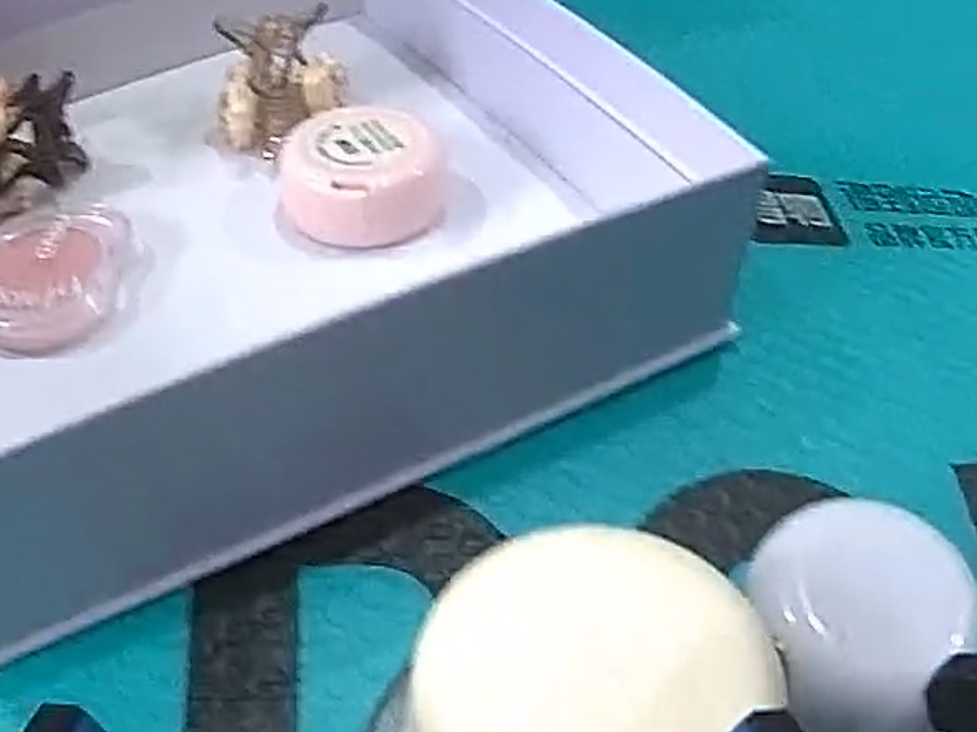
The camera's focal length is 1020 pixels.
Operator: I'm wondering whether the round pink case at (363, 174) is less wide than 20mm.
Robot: No.
